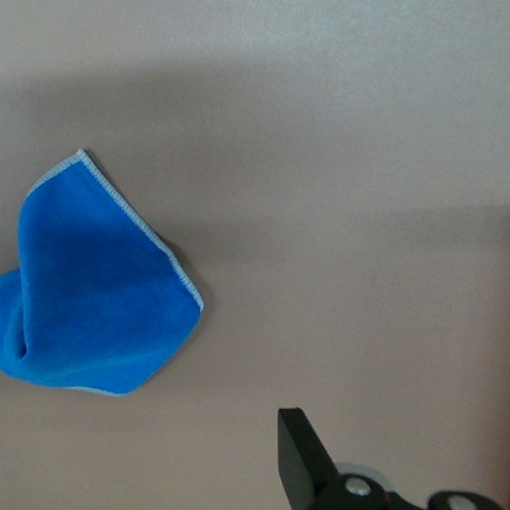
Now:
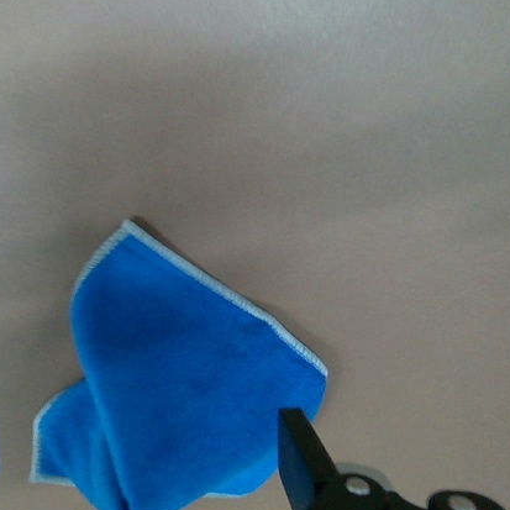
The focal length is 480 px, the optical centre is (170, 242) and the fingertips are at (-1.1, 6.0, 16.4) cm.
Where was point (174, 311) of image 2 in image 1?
[99, 229]
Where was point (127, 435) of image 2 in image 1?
[39, 300]
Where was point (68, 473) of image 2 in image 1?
out of view
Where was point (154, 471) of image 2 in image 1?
[51, 330]
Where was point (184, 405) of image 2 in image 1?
[87, 293]
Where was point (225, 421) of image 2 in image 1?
[114, 313]
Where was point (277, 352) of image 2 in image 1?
[167, 278]
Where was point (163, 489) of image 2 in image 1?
[55, 344]
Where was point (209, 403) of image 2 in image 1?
[106, 297]
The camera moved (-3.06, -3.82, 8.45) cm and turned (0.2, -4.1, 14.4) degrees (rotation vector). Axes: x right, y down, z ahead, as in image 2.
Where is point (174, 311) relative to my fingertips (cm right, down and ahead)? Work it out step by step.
Same point in image 1: (99, 229)
Lens distortion: small
Without the rotation = (99, 229) rotated by (-0.2, 4.1, -14.4) degrees = (133, 244)
Disparity in y = 244 - 311 = -67 px
Pixels from centre = 244 - 242 = 2 px
Depth = (focal length * move down - pixels from centre * move ahead) / disparity = (480 * (-3.82) - 2 * 8.45) / (-67) = (-1833.6 - 16.9) / (-67) = -1850.5 / (-67) = 27.6 cm
Right of the camera = (x - centre x) * depth / focal length = (174 - 170) * 27.6 / 480 = 0.2 cm
Down from the camera = (y - centre y) * depth / focal length = (311 - 242) * 27.6 / 480 = 4.0 cm
Offset = (right, down, depth) - fingertips = (0.2, 4.0, 27.6) - (-1.1, 6.0, 16.4) = (1.3, -2.0, 11.2) cm
Would the fingertips close on that exact spot? no
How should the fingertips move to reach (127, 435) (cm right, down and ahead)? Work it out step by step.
Same point in image 1: (39, 300)
Lens distortion: small
Without the rotation = (39, 300) rotated by (-0.2, 4.1, -14.4) degrees = (93, 327)
Disparity in y = 327 - 435 = -108 px
Pixels from centre = 327 - 242 = 85 px
Depth = (focal length * move down - pixels from centre * move ahead) / disparity = (480 * (-3.82) - 85 * 8.45) / (-108) = (-1833.6 - 718.25) / (-108) = -2551.85 / (-108) = 23.6 cm
Right of the camera = (x - centre x) * depth / focal length = (127 - 170) * 23.6 / 480 = -2.1 cm
Down from the camera = (y - centre y) * depth / focal length = (435 - 242) * 23.6 / 480 = 9.5 cm
Offset = (right, down, depth) - fingertips = (-2.1, 9.5, 23.6) - (-1.1, 6.0, 16.4) = (-1.0, 3.5, 7.2) cm
Would the fingertips close on that exact spot? no
